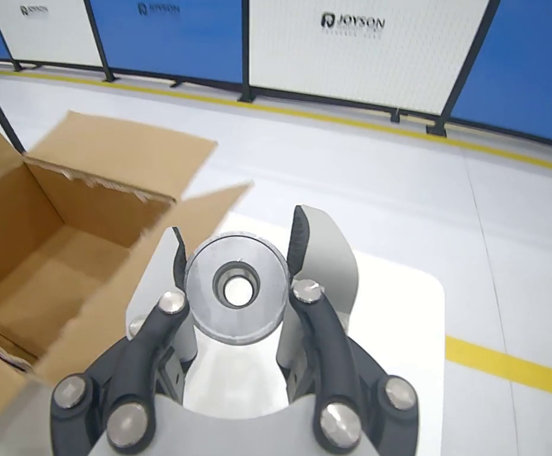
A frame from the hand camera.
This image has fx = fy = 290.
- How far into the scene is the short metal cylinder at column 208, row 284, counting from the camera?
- 11.2cm.
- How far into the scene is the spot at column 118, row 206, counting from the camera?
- 41.7cm.
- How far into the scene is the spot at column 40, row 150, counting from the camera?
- 42.1cm.
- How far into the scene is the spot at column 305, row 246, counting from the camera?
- 10.1cm.
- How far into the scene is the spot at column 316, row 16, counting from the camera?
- 194.6cm.
